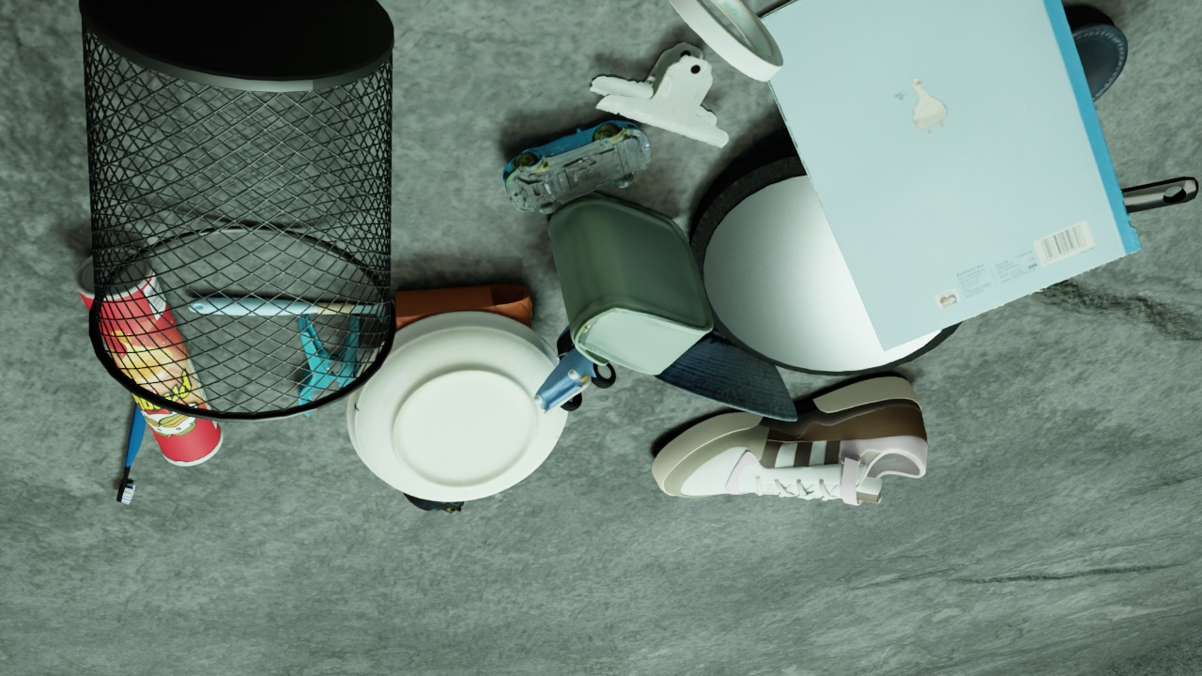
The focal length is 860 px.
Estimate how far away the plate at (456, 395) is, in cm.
69.7
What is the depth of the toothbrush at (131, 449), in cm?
79.5
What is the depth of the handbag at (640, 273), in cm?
64.6
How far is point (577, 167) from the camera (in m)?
0.590
